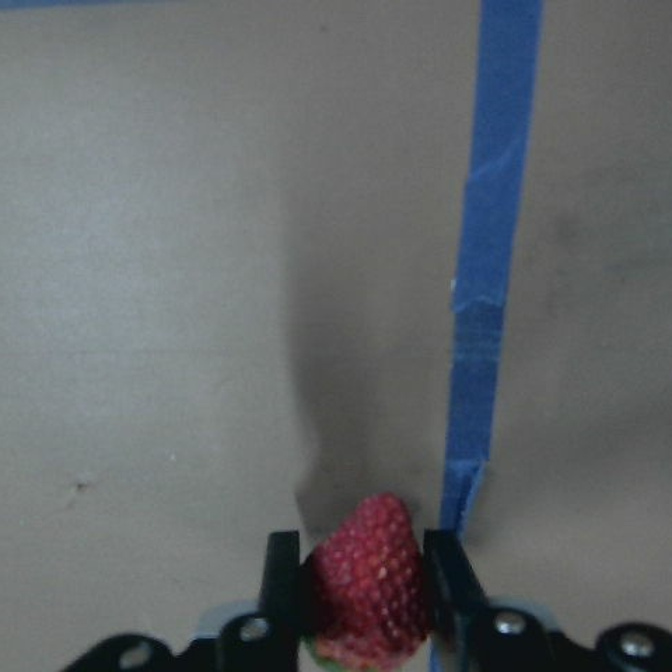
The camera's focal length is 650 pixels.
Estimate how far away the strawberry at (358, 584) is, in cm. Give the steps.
Physical span ≈ 2.5 cm
Opposite edges: (310, 588), (423, 579)
Apparent span = √((423 − 310)² + (588 − 579)²) = 113 px
Depth = focal length × physical span / apparent span = 650 × 2.5 / 113 = 14.4 cm
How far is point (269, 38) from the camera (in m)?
0.11
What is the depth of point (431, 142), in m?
0.12
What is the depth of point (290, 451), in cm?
15.2
